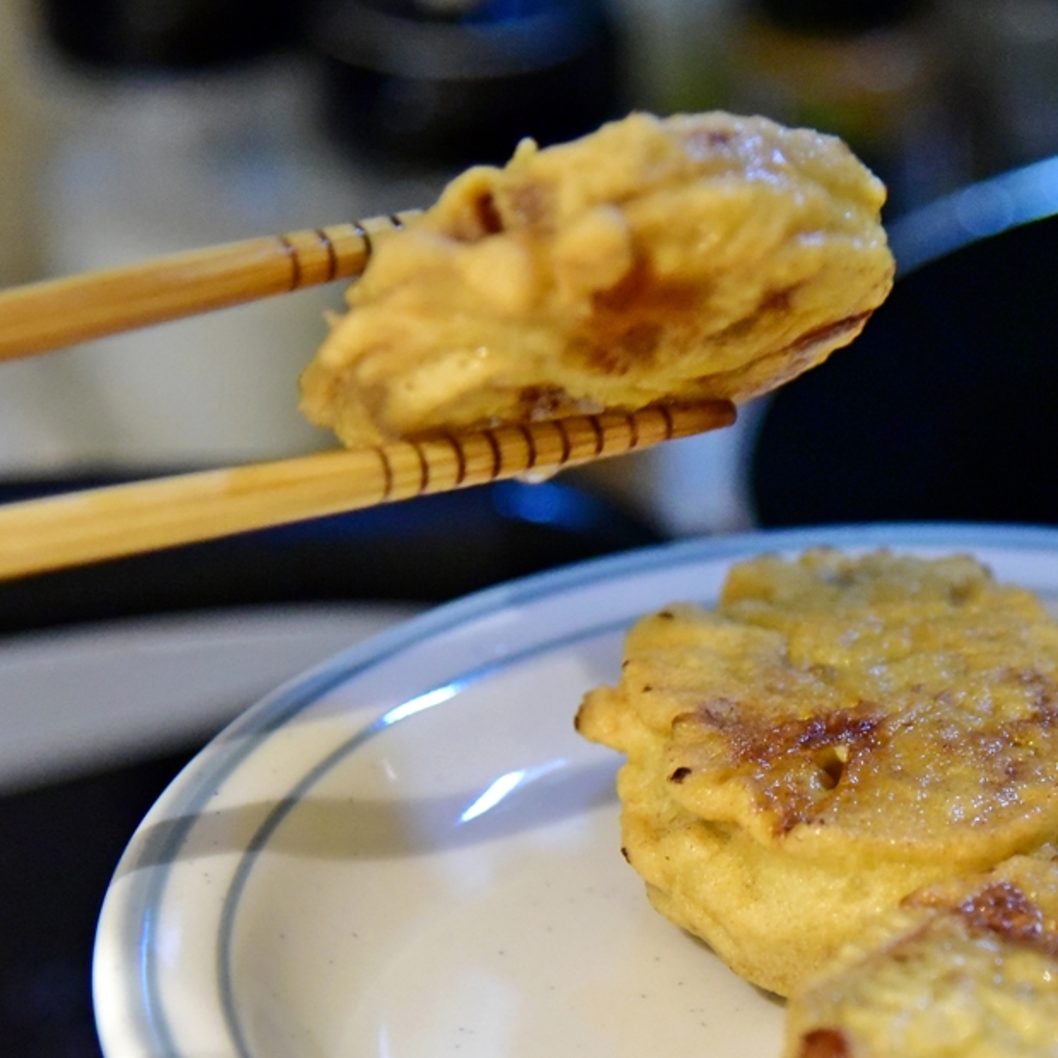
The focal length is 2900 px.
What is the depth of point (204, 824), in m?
0.335
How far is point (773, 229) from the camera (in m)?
0.316
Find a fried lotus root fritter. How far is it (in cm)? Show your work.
Position in the image: (609, 282)
Edge pixels: (308, 370), (881, 204)
Size in pixels = sqrt((881 - 308)^2 + (370 - 204)^2) = 597 px
Real size ≈ 6.5 cm
Depth = focal length * real size / size in pixels = 2900 * 6.5 / 597 = 31.6 cm
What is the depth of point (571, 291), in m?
0.311
